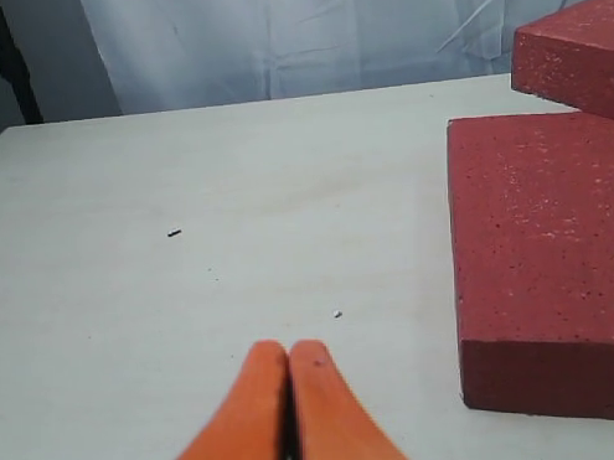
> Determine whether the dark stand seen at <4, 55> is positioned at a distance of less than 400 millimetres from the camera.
Nope.
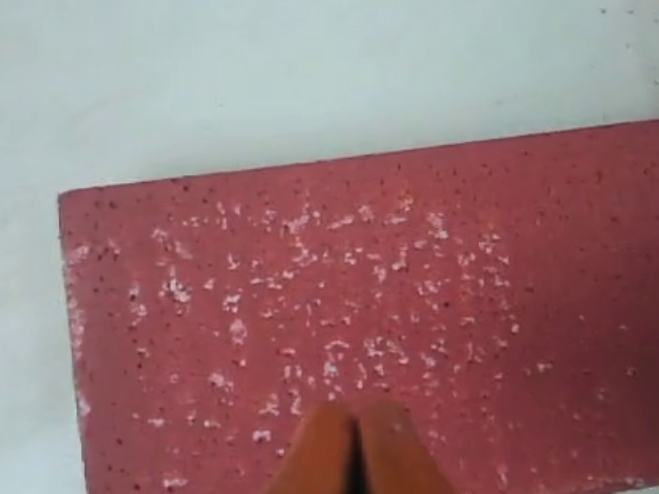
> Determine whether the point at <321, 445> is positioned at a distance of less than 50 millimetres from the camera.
Nope.
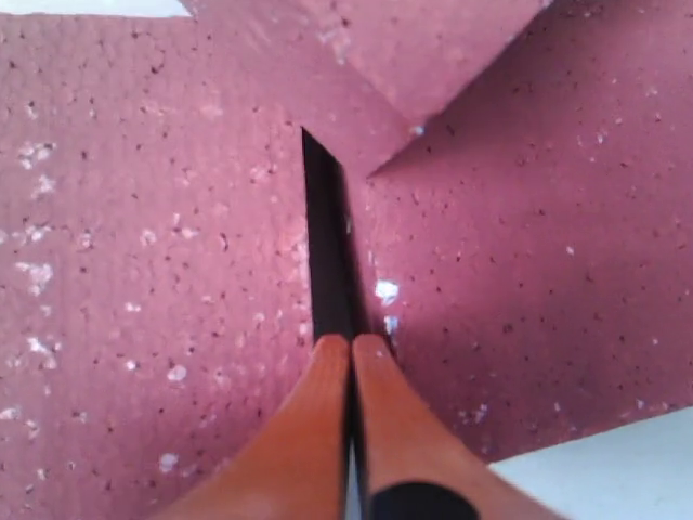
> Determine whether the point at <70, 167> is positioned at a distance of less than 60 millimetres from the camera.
Nope.
